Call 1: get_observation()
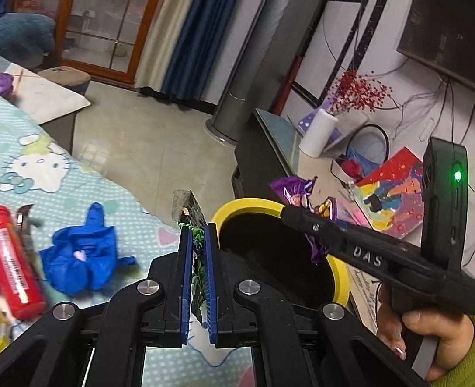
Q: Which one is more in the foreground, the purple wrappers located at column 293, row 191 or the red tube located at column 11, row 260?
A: The red tube.
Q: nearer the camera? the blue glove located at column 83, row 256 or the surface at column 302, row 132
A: The blue glove located at column 83, row 256.
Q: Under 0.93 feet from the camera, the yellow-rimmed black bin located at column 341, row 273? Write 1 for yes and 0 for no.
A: 0
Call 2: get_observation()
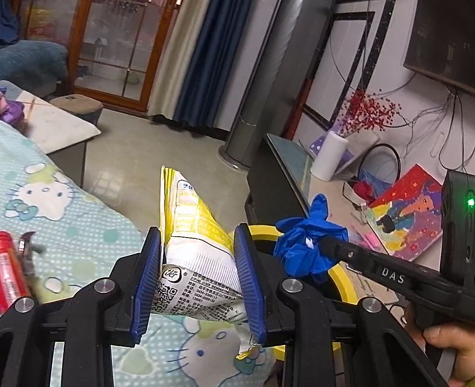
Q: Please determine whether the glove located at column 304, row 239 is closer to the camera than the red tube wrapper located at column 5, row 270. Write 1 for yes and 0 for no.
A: 0
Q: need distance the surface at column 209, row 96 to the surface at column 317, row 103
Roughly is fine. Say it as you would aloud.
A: Three feet.
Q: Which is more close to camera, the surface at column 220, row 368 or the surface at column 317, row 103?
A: The surface at column 220, row 368.
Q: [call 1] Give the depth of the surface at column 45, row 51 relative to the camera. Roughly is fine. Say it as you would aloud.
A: Five feet.
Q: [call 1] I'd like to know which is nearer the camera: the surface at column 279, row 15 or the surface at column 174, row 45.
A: The surface at column 279, row 15.
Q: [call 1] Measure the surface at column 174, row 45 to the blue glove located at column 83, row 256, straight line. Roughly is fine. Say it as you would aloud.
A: Six feet.
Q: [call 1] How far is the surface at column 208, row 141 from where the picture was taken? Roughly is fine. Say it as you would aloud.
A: Six feet.
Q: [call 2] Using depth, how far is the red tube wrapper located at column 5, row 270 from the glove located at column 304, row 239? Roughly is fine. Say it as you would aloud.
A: One foot.
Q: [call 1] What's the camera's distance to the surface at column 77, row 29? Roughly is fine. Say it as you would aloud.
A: Six feet.
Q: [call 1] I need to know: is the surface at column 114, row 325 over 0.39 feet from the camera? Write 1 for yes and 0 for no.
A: 0
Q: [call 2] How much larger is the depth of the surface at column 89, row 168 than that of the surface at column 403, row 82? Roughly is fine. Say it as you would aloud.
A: One foot.
